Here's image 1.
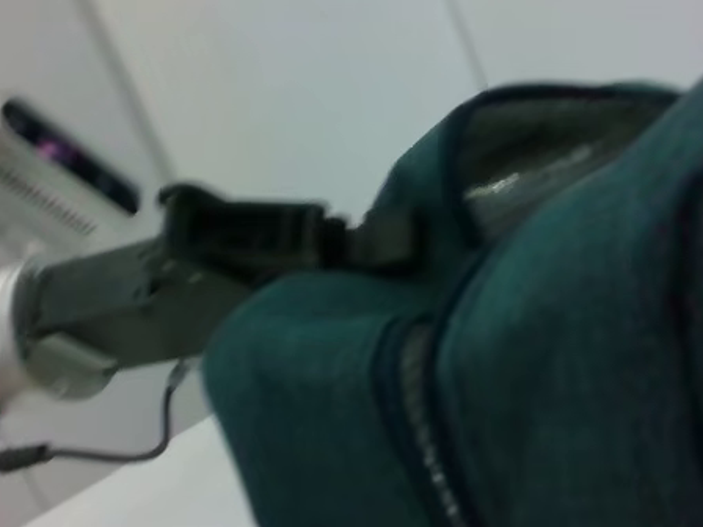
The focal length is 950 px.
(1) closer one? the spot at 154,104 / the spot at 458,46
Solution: spot at 458,46
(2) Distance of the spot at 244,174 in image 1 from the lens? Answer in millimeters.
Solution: 1142
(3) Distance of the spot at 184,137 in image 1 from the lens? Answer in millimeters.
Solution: 1284
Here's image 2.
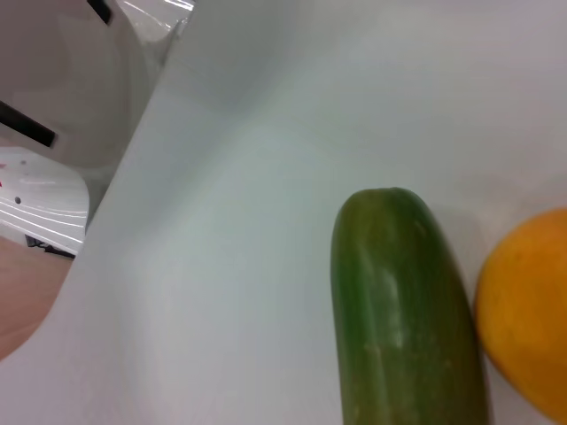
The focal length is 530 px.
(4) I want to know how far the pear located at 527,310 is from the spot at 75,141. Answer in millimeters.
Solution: 668
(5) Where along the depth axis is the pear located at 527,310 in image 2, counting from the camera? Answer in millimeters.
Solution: 162
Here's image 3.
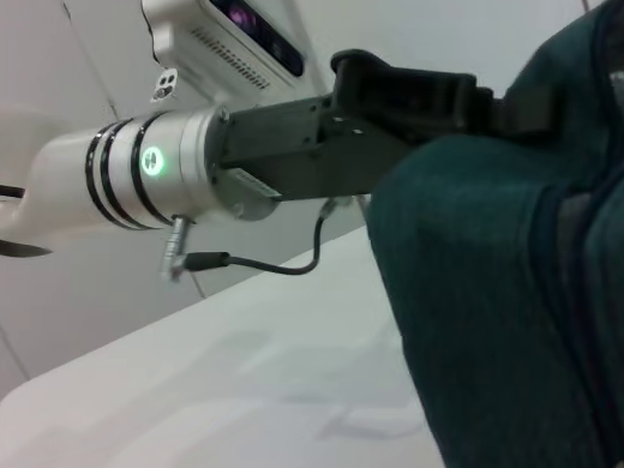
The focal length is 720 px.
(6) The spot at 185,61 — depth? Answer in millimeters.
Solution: 349
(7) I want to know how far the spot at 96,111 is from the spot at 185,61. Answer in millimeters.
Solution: 1192
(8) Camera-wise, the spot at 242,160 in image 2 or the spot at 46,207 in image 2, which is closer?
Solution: spot at 242,160 in image 2
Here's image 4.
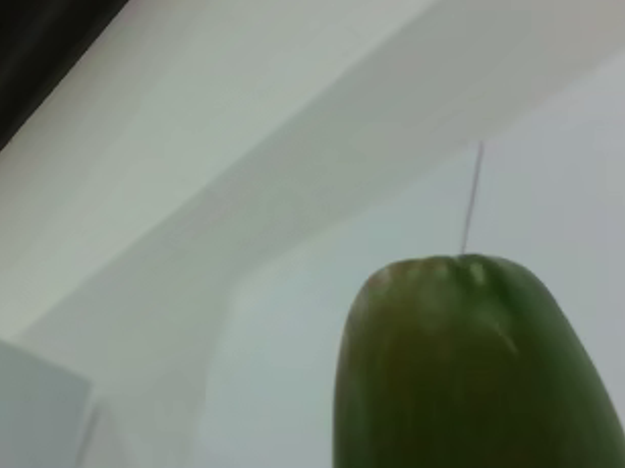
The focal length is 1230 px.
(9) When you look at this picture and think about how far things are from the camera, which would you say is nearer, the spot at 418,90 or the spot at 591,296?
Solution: spot at 591,296
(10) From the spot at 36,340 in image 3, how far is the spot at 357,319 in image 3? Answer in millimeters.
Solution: 1219
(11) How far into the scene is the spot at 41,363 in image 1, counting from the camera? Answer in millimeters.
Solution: 327
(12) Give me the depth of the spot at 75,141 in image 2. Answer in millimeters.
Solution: 714
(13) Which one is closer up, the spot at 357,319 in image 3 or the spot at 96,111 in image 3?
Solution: spot at 357,319 in image 3
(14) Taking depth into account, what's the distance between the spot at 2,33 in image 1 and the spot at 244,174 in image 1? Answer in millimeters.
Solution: 546
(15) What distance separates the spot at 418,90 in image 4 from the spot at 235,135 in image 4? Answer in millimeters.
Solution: 500
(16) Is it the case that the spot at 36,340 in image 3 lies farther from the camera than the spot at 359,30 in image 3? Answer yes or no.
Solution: Yes.
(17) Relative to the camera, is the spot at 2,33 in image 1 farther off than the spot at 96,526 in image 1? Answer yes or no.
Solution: Yes.
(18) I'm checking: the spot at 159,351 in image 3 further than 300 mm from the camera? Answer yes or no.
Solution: Yes.
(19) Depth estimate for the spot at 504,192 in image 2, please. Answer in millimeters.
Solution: 209
